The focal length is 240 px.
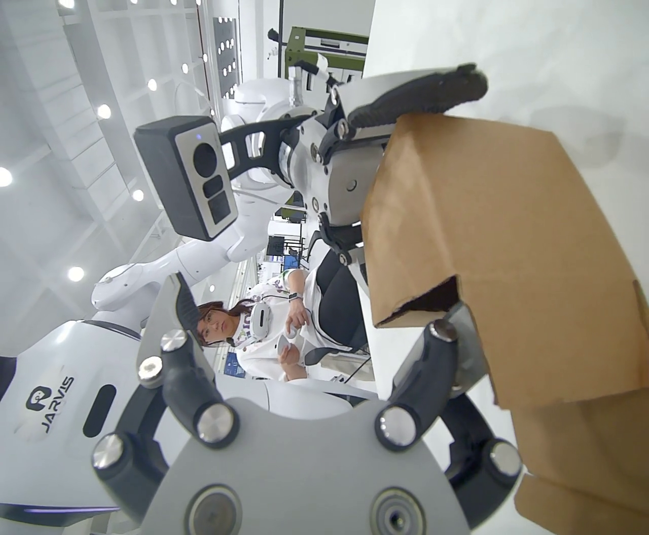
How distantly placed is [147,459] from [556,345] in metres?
0.119

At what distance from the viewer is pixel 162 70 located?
4.650 m

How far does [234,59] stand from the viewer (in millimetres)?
5587

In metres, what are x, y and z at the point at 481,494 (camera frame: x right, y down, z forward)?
(0.039, 0.059, 0.052)

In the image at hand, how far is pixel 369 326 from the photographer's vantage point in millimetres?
408

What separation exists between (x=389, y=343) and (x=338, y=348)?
641mm

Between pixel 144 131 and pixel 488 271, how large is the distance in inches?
6.30

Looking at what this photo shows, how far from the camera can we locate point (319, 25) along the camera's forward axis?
1146 millimetres

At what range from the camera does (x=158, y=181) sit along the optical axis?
0.131m

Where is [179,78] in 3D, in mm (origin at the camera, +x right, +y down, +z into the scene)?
(-3160, -3885, 5095)

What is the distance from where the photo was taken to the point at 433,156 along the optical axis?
89mm

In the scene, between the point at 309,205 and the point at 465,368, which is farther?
the point at 309,205

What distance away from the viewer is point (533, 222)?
0.263 feet

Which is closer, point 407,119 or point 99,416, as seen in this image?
point 407,119

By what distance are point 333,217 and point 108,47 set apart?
5.931 metres

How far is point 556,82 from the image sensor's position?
10.4 cm

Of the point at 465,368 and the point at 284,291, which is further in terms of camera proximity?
the point at 284,291

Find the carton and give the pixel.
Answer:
[487,212]
